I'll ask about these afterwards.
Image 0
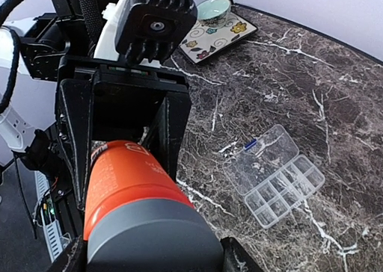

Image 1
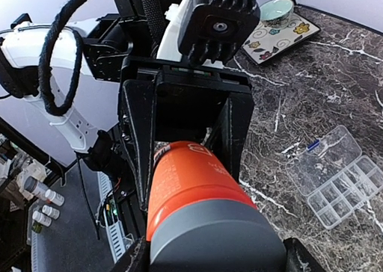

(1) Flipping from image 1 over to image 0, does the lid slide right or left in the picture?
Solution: left
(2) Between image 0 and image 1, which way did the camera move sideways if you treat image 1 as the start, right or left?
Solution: right
